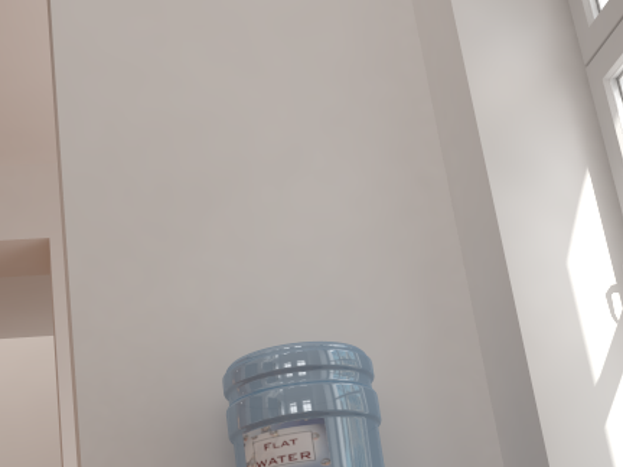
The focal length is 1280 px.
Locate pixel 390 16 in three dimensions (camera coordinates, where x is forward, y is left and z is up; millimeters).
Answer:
(3996, -240, 671)

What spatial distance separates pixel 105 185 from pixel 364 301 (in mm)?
798

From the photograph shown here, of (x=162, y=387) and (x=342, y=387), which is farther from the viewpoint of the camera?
(x=162, y=387)

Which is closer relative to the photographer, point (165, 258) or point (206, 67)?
point (165, 258)

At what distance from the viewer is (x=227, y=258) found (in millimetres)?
3581

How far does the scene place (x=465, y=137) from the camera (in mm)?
3638

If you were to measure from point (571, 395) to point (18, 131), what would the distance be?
11.2 feet

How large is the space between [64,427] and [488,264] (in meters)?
2.87

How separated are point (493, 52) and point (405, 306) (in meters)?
0.75

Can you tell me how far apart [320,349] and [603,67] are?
114 centimetres

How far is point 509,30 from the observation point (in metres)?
3.68

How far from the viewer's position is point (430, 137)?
3853 millimetres

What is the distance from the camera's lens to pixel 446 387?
3.55 metres

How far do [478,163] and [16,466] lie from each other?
22.5 ft

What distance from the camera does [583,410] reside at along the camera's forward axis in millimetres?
3269

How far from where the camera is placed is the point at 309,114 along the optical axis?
150 inches

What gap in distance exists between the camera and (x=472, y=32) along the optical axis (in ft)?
12.0

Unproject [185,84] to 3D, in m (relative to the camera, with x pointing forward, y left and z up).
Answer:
(3.77, 0.37, 0.44)

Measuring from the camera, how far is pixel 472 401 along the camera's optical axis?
11.6 ft

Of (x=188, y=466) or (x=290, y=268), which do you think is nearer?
(x=188, y=466)

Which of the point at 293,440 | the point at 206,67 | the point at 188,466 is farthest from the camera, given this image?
the point at 206,67

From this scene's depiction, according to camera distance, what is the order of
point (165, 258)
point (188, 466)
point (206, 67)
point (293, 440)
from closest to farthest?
point (293, 440) → point (188, 466) → point (165, 258) → point (206, 67)

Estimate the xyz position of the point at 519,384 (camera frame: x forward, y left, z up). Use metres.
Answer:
(3.35, -0.53, -0.38)
